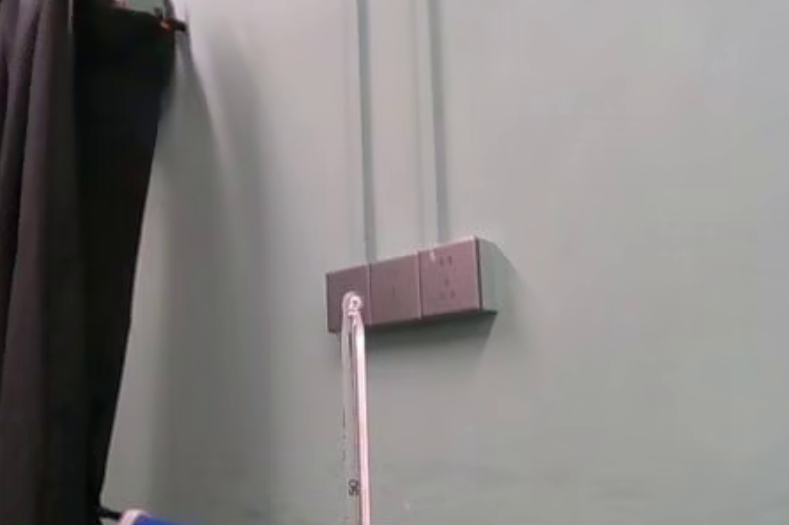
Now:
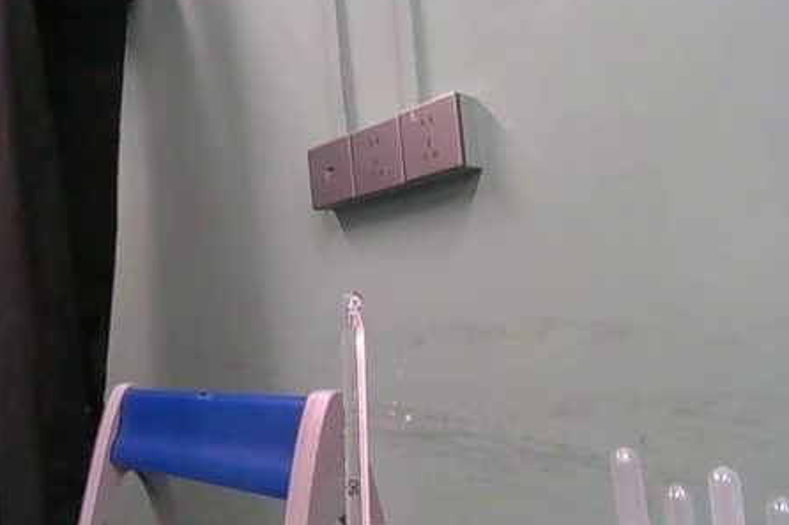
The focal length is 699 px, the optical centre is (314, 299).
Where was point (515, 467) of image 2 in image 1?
out of view
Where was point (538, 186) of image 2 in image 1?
[552, 335]
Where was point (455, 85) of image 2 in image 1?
[475, 230]
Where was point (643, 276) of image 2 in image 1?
[654, 436]
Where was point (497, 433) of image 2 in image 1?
out of view
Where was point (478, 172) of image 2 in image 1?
[493, 315]
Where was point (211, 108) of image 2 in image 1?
[233, 220]
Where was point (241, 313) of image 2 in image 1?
[247, 424]
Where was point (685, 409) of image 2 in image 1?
out of view
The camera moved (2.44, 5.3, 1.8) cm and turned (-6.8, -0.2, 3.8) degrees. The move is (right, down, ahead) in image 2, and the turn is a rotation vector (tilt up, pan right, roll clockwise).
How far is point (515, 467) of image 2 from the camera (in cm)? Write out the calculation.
Same point in image 1: out of view, so can't triangulate
Depth by eye: about 78.0 cm
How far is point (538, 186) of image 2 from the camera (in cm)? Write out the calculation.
Same point in image 1: (552, 335)
Lens distortion: small
Without the rotation = (552, 335) rotated by (6.8, 0.2, -3.8) degrees = (554, 236)
Parallax in y = 236 - 186 = 50 px
Pixels from centre = 236 - 299 = -63 px
Depth = (focal length * move down - pixels from centre * move ahead) / parallax = (699 * 5.3 - (-63) * 1.8) / 50 = (3704.7 - (-113.4)) / 50 = 3818.1 / 50 = 76.4 cm
